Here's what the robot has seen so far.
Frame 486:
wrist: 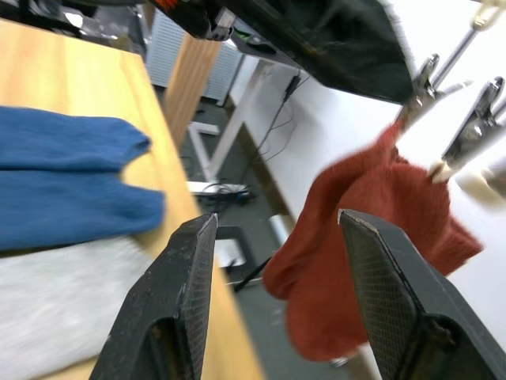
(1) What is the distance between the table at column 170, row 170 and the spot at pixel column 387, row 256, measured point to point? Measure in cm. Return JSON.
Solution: {"estimate_cm": 36.4}
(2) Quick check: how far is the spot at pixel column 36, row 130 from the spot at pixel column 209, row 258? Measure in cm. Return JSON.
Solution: {"estimate_cm": 35.0}
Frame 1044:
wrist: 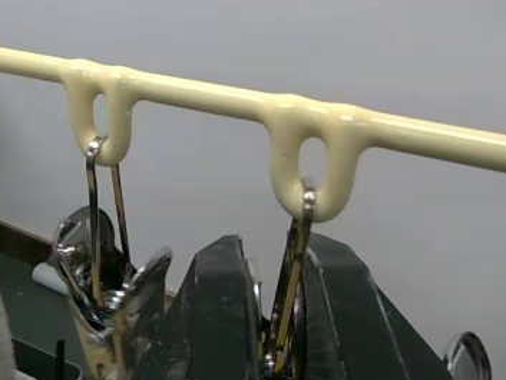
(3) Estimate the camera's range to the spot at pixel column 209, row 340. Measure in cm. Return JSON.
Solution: {"estimate_cm": 6.8}
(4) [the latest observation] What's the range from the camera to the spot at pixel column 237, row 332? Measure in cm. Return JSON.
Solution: {"estimate_cm": 7.0}
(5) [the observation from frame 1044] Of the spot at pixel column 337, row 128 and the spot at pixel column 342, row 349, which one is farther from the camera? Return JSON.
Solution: {"estimate": "spot at pixel column 337, row 128"}
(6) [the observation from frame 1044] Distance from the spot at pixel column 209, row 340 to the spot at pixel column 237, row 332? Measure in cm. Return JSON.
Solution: {"estimate_cm": 0.4}
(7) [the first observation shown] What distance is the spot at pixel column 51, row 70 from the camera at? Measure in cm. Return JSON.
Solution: {"estimate_cm": 46.1}
